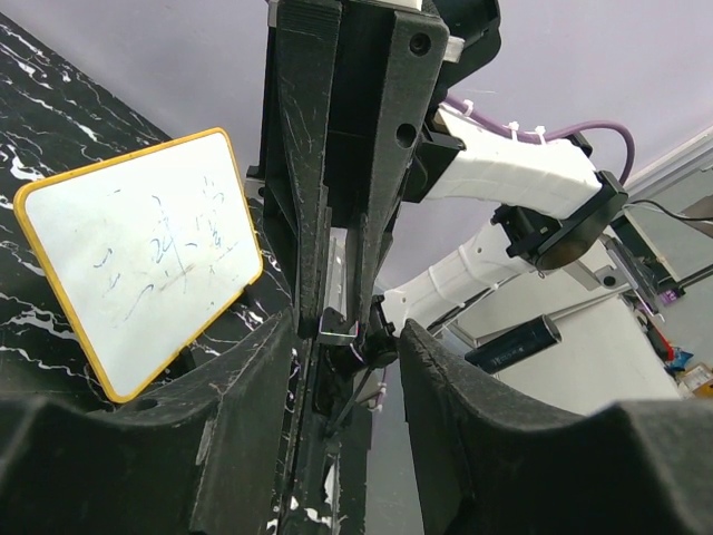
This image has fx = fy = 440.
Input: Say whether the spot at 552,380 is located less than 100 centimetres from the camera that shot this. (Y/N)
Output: N
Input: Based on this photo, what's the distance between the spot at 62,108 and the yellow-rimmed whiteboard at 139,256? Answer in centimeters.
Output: Roughly 31.0 centimetres
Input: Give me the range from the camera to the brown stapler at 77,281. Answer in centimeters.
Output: No brown stapler in this image
